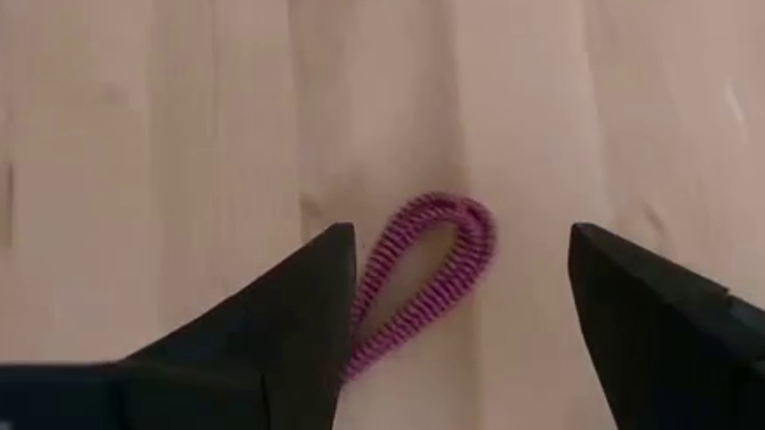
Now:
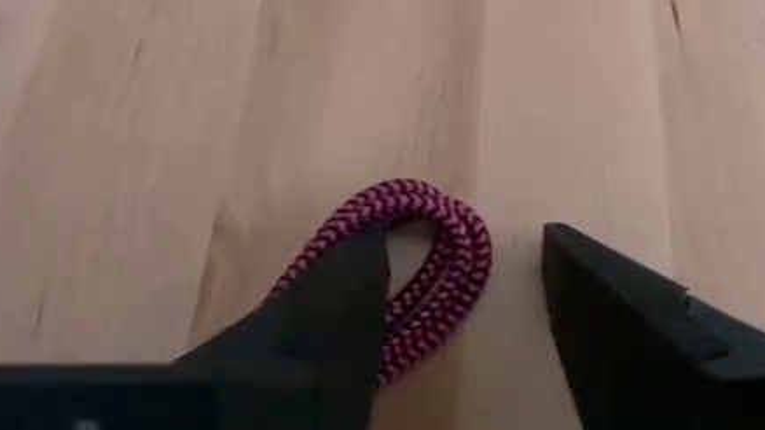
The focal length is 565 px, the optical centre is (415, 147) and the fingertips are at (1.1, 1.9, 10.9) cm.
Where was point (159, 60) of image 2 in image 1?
[234, 99]
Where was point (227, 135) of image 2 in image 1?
[293, 144]
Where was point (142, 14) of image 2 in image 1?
[208, 65]
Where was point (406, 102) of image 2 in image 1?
[407, 97]
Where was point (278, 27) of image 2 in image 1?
[304, 52]
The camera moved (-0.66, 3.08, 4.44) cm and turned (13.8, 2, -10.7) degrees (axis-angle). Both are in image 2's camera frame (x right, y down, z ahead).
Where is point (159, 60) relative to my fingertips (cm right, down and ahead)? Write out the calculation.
In image 1: (234, 99)
Lens distortion: small
With the camera's turn undone = (234, 99) rotated by (-13.8, -2, 10.7) degrees = (211, 200)
Shift in y = 200 - 60 = 140 px
Pixels from centre = 200 - 147 = 53 px
Depth = (focal length · move down - pixels from centre · move ahead) / shift = (565 · 3.08 - 53 · 4.44) / 140 = (1740.2 - 235.32) / 140 = 1504.88 / 140 = 10.7 cm
Right of the camera = (x - centre x) · depth / focal length = (159 - 415) · 10.7 / 565 = -4.8 cm
Down from the camera = (y - centre y) · depth / focal length = (60 - 147) · 10.7 / 565 = -1.6 cm
From the fingertips = (right, down, depth) - fingertips = (-4.8, -1.6, 10.7) - (1.1, 1.9, 10.9) = (-5.9, -3.5, -0.2) cm
Between the fingers? no
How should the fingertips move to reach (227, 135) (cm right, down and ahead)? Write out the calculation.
In image 1: (293, 144)
Lens distortion: small
With the camera's turn undone = (293, 144) rotated by (-13.8, -2, 10.7) degrees = (259, 257)
Shift in y = 257 - 135 = 122 px
Pixels from centre = 257 - 147 = 110 px
Depth = (focal length · move down - pixels from centre · move ahead) / shift = (565 · 3.08 - 110 · 4.44) / 122 = (1740.2 - 488.4) / 122 = 1251.8 / 122 = 10.3 cm
Right of the camera = (x - centre x) · depth / focal length = (227 - 415) · 10.3 / 565 = -3.4 cm
Down from the camera = (y - centre y) · depth / focal length = (135 - 147) · 10.3 / 565 = -0.2 cm
From the fingertips = (right, down, depth) - fingertips = (-3.4, -0.2, 10.3) - (1.1, 1.9, 10.9) = (-4.5, -2.1, -0.6) cm
Between the fingers? no
